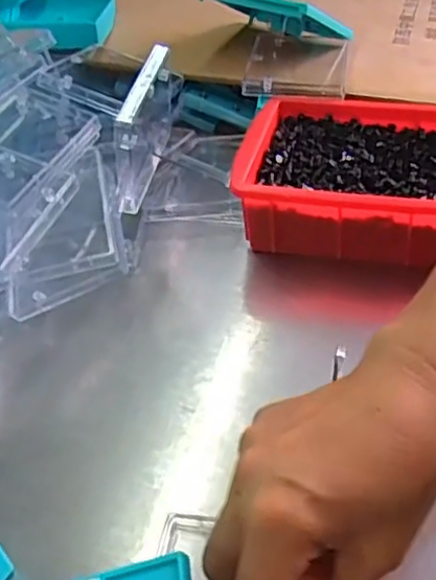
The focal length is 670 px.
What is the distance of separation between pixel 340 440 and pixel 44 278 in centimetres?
26.9

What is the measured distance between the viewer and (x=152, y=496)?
1.162 feet

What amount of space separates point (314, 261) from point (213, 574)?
0.25 metres

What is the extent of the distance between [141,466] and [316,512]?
0.15m

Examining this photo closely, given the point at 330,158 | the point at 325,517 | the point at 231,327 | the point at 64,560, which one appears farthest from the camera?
the point at 330,158

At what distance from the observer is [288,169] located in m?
0.48

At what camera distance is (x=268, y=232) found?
469mm

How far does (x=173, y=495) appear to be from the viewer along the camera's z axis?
1.155ft

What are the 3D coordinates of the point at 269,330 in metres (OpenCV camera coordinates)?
(0.033, 0.026, 0.429)

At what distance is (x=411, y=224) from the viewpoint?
0.43 m

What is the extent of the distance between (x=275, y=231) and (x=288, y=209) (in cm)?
2.4

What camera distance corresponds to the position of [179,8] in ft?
2.26

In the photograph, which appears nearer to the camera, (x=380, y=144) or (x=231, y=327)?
(x=231, y=327)

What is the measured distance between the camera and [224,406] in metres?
0.39

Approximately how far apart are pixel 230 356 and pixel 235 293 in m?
0.06

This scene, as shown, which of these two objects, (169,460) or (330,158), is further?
(330,158)

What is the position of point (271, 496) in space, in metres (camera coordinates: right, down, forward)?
(0.019, 0.074, 0.242)

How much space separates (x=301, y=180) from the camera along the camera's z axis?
47.9 cm

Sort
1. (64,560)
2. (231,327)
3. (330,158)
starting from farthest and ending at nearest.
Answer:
(330,158)
(231,327)
(64,560)

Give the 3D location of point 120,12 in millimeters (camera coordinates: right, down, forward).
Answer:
(-99, -286, 681)

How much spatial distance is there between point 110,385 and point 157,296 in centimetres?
7.9

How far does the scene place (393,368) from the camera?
0.861 feet

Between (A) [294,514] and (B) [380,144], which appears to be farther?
(B) [380,144]
